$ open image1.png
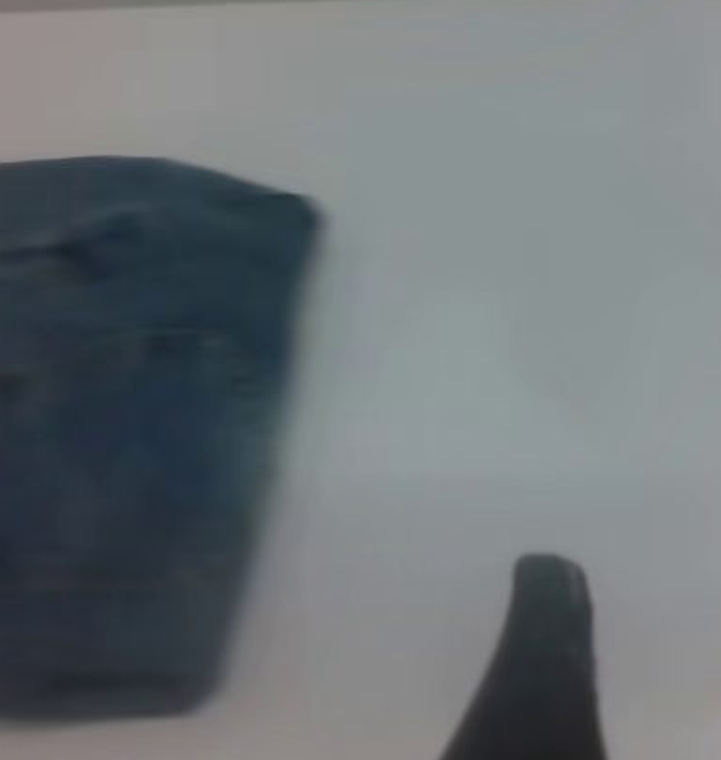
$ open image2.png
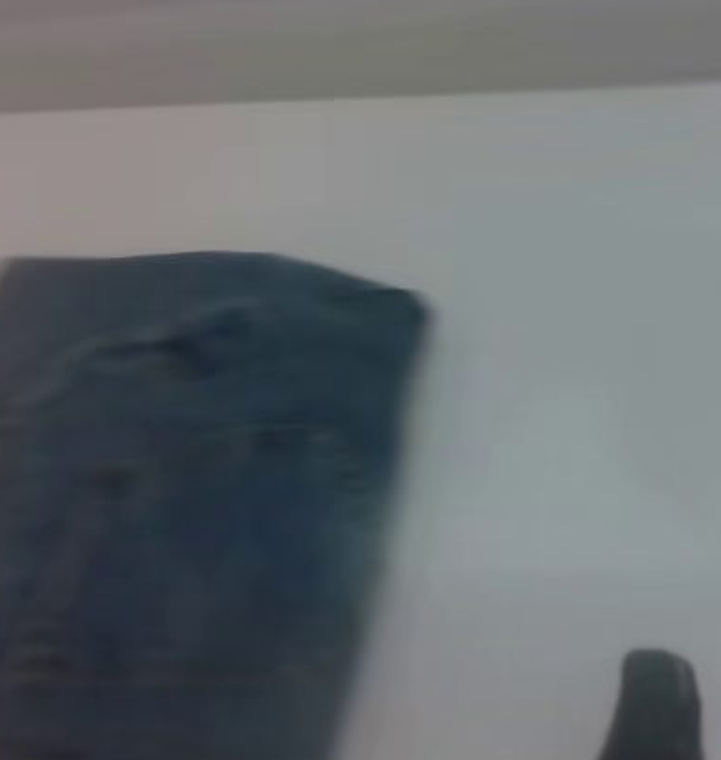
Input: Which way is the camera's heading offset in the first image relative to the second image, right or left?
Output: right
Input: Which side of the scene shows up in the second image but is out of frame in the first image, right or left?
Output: left
